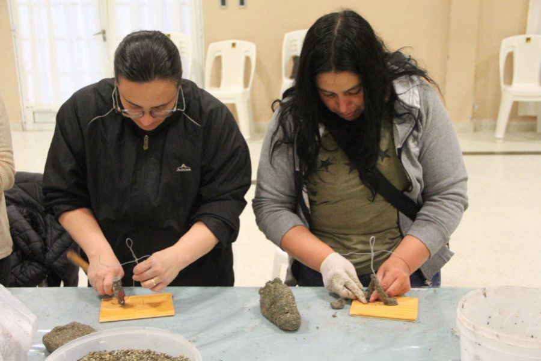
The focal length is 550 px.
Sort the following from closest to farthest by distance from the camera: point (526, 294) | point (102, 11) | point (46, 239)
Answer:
point (526, 294) → point (46, 239) → point (102, 11)

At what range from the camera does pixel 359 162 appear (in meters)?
1.49

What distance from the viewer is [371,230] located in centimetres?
155

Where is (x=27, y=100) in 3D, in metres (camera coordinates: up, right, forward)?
(0.89, -2.73, 6.14)

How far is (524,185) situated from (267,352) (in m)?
3.40

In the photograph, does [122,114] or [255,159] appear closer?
[122,114]

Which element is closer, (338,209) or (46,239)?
(338,209)

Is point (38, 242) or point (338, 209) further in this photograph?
point (38, 242)

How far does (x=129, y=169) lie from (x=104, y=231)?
8.4 inches

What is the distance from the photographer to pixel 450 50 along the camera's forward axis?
544 cm

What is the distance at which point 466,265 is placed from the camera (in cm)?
289

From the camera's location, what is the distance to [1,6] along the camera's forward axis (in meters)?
5.87

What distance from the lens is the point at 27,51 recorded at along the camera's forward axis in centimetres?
598

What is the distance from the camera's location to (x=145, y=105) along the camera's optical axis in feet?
4.27

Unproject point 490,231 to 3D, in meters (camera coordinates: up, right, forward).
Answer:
(-0.31, 1.31, 3.27)

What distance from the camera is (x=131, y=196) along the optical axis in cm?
143

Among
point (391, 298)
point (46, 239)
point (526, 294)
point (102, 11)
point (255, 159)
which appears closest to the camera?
point (526, 294)

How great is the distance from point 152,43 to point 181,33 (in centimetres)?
452

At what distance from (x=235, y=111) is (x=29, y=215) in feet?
13.5

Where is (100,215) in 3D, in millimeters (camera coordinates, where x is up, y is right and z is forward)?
(-93, -457, 1467)

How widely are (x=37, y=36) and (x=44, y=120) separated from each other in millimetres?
932

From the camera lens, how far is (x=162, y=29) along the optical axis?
5.78 m

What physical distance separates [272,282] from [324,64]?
0.55m
